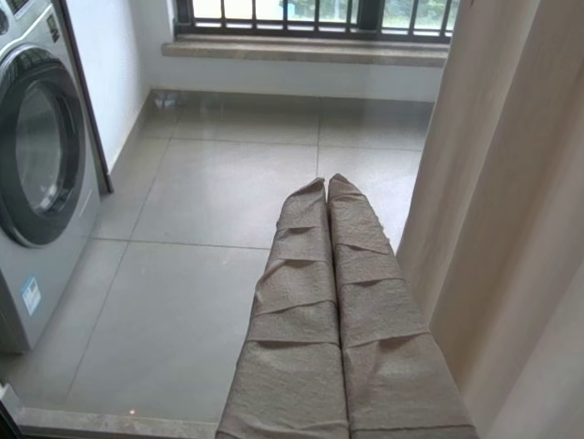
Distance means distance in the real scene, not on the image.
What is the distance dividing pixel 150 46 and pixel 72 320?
3.230 ft

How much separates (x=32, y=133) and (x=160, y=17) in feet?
2.590

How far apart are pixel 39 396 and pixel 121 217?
56.9 centimetres

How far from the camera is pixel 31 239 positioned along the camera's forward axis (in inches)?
47.50

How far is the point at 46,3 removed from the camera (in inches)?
48.63

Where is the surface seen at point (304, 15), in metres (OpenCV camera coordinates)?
(0.046, -0.722, 1.918)

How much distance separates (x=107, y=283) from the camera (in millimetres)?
1475

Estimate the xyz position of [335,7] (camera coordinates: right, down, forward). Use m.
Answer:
(0.154, -0.743, 1.896)

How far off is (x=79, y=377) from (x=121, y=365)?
10.2 cm

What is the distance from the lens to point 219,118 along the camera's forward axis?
1.951 meters

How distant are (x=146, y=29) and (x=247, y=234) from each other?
32.03 inches

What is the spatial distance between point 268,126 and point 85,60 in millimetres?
675

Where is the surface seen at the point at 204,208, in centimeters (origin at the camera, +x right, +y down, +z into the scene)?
(-26.9, -3.3, 166.9)

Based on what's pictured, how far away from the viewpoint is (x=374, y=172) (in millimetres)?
1788

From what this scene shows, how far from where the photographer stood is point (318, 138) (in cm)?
189.5

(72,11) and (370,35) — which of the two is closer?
(72,11)

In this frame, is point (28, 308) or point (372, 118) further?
point (372, 118)

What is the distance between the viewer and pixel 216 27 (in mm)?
1910

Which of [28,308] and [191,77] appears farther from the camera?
[191,77]

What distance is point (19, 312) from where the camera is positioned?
1.217 m

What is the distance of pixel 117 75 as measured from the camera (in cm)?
168.8
